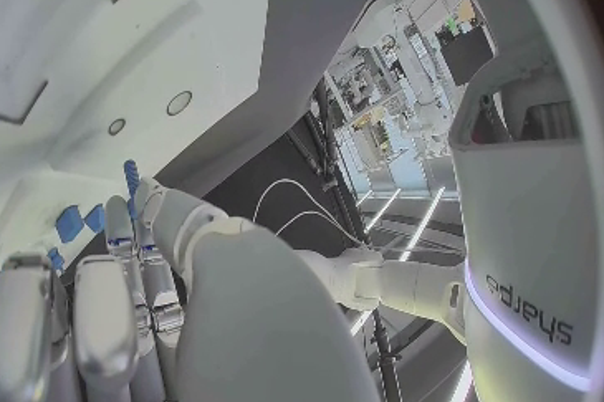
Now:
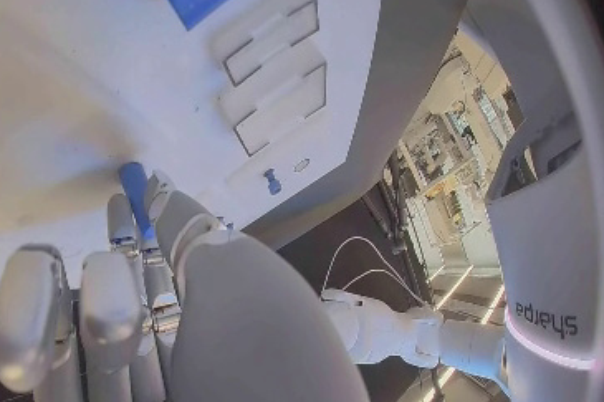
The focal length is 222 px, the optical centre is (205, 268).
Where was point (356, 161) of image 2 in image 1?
[272, 91]
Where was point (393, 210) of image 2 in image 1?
[321, 144]
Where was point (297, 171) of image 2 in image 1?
[175, 113]
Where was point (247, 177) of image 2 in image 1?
[83, 145]
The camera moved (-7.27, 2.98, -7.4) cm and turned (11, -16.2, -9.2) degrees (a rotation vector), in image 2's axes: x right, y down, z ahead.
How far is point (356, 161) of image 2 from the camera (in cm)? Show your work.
Same point in image 1: (272, 91)
Lens distortion: too large to triangulate
Estimated depth ≈ 31.2 cm
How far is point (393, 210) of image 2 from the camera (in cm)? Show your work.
Same point in image 1: (321, 144)
Lens distortion: too large to triangulate
Estimated depth ≈ 59.6 cm
